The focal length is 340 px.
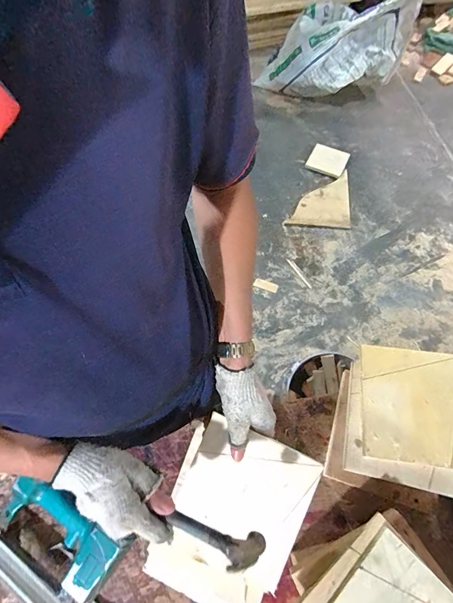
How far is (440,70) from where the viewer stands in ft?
7.074

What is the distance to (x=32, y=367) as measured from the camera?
0.882 feet

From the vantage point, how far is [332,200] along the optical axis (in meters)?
1.716

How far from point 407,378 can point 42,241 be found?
0.565 metres

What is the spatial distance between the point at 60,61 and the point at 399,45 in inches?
90.18

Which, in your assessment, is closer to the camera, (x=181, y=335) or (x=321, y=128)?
(x=181, y=335)

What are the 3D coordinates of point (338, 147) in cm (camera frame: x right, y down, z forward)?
(61.2, -84.5, 189.0)

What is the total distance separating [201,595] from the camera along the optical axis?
46.6cm

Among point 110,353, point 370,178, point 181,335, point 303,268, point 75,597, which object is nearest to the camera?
point 110,353

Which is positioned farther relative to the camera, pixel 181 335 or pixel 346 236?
pixel 346 236

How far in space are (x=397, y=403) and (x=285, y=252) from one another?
1.151 meters

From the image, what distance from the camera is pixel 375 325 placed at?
4.760 ft

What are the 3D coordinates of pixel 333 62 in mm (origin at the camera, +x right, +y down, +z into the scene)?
(541, -1210, 1755)

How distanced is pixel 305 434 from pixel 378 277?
1151 mm

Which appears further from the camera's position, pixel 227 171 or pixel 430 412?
pixel 430 412

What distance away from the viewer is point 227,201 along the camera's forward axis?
0.443 m

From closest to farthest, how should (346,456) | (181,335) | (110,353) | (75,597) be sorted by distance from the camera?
(110,353) < (181,335) < (75,597) < (346,456)

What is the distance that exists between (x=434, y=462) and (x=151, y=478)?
1.366 feet

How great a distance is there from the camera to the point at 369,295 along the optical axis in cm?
150.5

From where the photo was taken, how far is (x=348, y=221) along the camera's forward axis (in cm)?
166.6

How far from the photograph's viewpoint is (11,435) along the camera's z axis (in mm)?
380

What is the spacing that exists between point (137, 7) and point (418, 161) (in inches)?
79.92

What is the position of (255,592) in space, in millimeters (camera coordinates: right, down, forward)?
(39, 400, 454)
